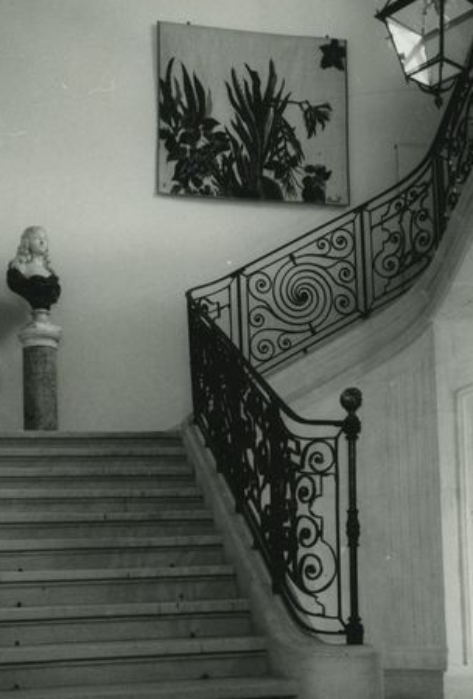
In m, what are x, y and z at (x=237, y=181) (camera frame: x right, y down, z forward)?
(0.01, -1.54, 10.06)

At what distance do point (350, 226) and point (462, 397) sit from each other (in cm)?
247

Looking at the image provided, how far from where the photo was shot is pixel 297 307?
32.0 ft

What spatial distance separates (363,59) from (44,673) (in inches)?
290

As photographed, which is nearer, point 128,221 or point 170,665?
point 170,665

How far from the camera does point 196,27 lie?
10.2 m

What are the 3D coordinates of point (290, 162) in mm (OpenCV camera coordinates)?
(500, -1734, 10191)

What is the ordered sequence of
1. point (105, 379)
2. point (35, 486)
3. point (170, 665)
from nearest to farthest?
point (170, 665), point (35, 486), point (105, 379)

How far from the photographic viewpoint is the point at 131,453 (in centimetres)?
730

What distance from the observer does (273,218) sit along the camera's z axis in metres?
10.1

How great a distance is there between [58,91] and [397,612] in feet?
17.7

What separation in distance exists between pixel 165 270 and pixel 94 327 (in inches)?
33.0

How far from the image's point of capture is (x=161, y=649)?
4863 millimetres

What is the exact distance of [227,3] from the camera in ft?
33.7

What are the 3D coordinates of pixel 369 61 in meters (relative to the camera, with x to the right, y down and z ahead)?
(1.27, -2.75, 10.48)

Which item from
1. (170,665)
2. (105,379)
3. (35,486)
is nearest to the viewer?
(170,665)

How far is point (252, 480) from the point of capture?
591cm

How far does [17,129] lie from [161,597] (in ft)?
17.9

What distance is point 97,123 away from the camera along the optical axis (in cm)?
987

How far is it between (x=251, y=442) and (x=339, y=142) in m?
5.18

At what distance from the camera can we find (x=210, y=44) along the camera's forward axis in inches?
400

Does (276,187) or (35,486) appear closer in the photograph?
(35,486)

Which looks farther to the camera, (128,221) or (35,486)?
(128,221)
